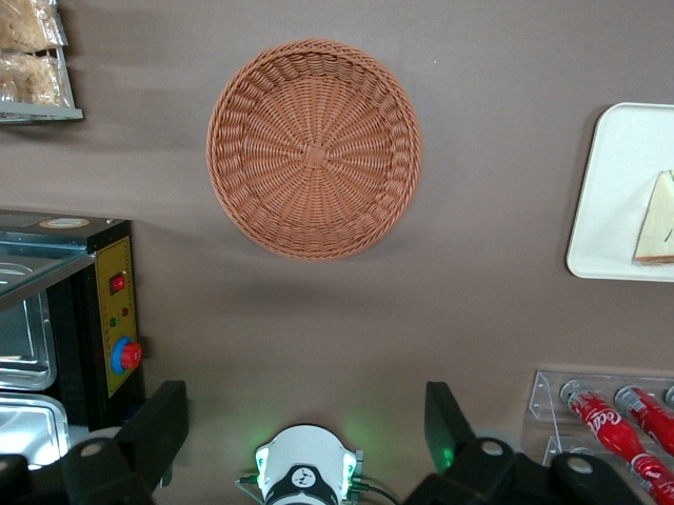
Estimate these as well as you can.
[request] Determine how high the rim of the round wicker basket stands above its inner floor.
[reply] 4.4 cm
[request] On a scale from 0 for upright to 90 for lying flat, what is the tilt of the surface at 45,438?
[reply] 89°
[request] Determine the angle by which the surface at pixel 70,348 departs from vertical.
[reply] 81°
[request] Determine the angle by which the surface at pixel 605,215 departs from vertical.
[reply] 90°
